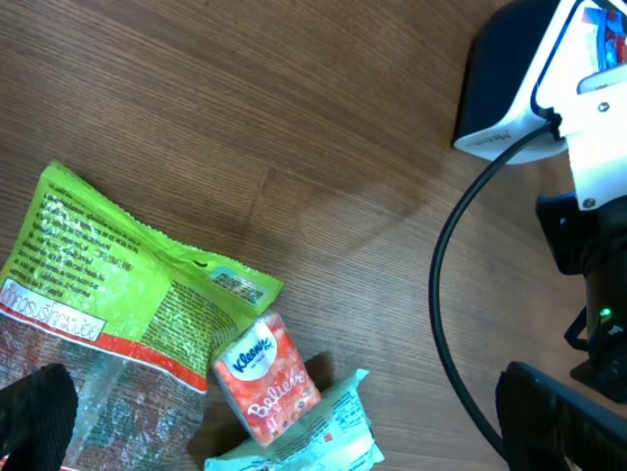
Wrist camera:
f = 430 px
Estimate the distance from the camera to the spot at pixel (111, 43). About 0.226m
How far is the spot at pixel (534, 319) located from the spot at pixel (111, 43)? About 0.462m
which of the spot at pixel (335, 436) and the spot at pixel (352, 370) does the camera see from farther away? The spot at pixel (352, 370)
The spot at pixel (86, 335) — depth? About 0.199m
